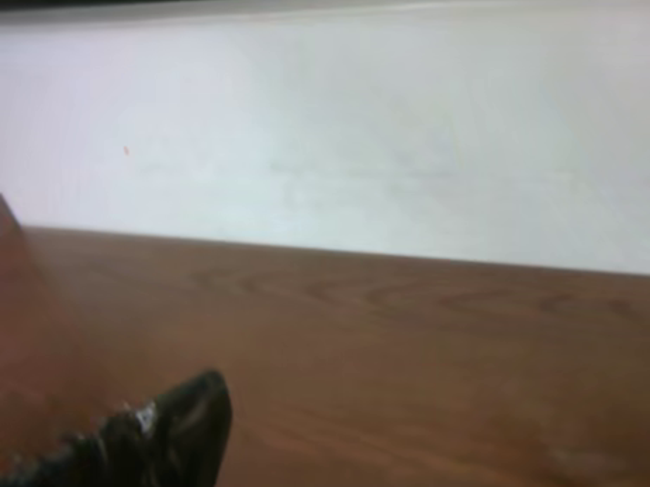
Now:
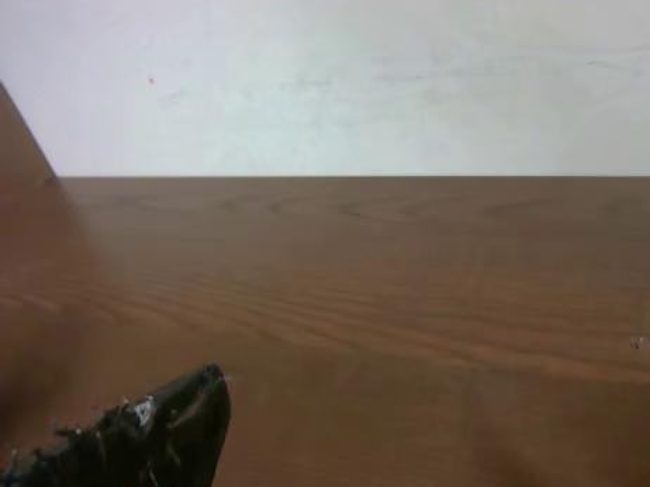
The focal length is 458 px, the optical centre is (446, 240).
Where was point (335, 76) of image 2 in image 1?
[305, 165]
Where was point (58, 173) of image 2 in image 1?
[24, 222]
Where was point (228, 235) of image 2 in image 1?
[202, 317]
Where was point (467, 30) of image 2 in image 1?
[427, 140]
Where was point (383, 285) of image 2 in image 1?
[348, 383]
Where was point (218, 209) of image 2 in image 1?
[190, 281]
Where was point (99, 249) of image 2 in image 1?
[74, 327]
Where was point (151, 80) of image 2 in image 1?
[123, 150]
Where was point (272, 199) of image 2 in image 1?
[242, 273]
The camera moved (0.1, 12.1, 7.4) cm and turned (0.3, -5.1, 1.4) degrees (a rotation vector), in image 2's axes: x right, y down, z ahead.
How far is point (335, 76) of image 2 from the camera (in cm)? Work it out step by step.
In image 1: (305, 165)
Lens distortion: small
Corrected for the turn = (305, 165) rotated by (-0.3, 5.1, -1.4) degrees = (347, 172)
Shift in y = 172 - 76 = 96 px
Pixels from centre = 172 - 240 = -68 px
Depth = (focal length × move down - pixels from centre × move ahead) / shift = (458 × 12.1 - (-68) × 7.4) / 96 = (5541.8 - (-503.2)) / 96 = 6045 / 96 = 63.0 cm
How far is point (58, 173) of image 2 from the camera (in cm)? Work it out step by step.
In image 1: (24, 222)
Lens distortion: small
Corrected for the turn = (24, 222) rotated by (-0.3, 5.1, -1.4) degrees = (94, 235)
Shift in y = 235 - 173 = 62 px
Pixels from centre = 235 - 240 = -5 px
Depth = (focal length × move down - pixels from centre × move ahead) / shift = (458 × 12.1 - (-5) × 7.4) / 62 = (5541.8 - (-37)) / 62 = 5578.8 / 62 = 90.0 cm
